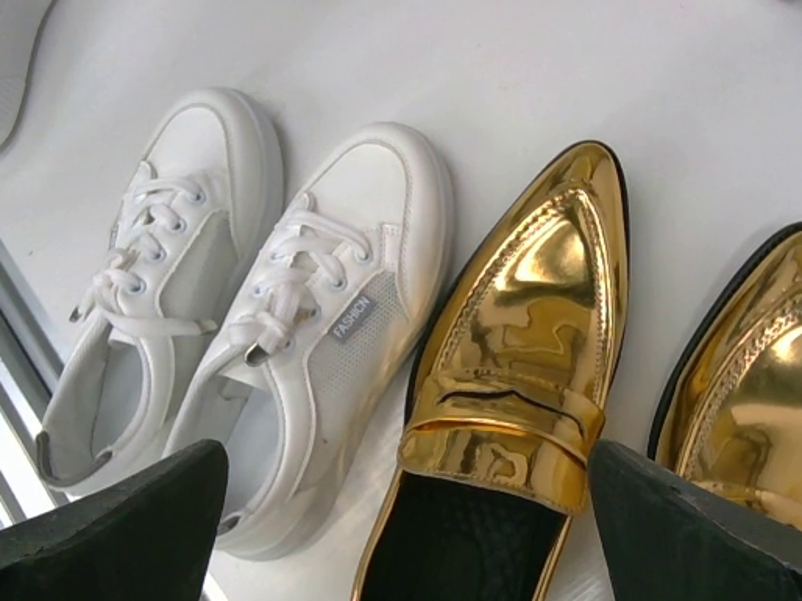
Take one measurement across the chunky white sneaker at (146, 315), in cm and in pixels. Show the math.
Actual size ≈ 22.6 cm
Opposite edges: (60, 489), (251, 103)
Size in the image = √((251 − 60)² + (489 − 103)²) = 431 px
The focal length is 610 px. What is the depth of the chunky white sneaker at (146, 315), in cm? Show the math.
Depth = focal length × actual size / size in the image = 610 × 22.6 / 431 = 32.0 cm
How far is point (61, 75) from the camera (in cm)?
41.7
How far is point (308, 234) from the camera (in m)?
0.29
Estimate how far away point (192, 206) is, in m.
0.31
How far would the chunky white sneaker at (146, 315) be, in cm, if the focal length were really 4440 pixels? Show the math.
Depth = focal length × actual size / size in the image = 4440 × 22.6 / 431 = 232.8 cm
